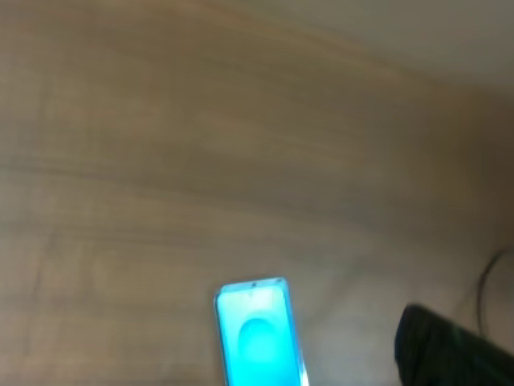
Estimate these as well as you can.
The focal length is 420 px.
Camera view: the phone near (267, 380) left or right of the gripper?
Right!
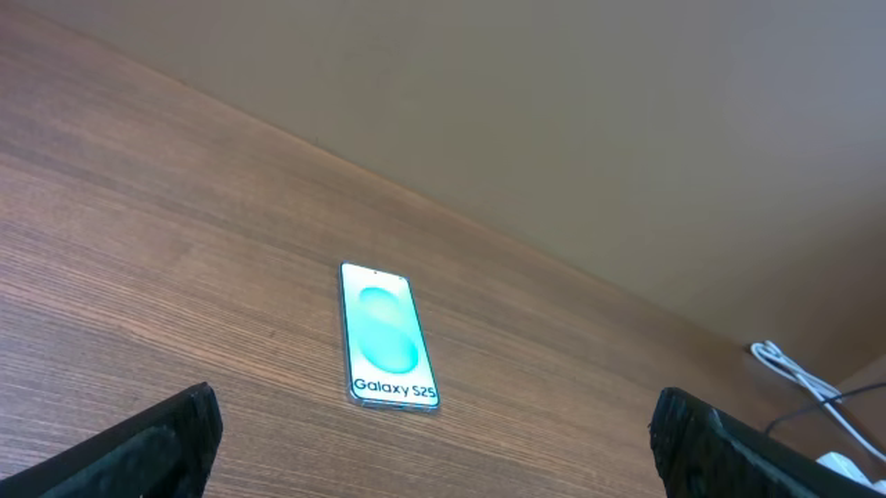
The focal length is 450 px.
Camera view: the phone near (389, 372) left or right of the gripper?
Left!
